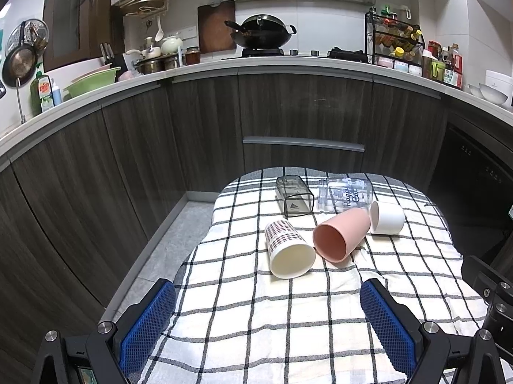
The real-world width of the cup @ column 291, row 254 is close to 6.4 cm.
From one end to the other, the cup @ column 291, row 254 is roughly 9.7 cm.
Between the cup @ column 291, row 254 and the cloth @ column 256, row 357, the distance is 16.0 cm.
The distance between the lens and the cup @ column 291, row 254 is 33.7 cm.
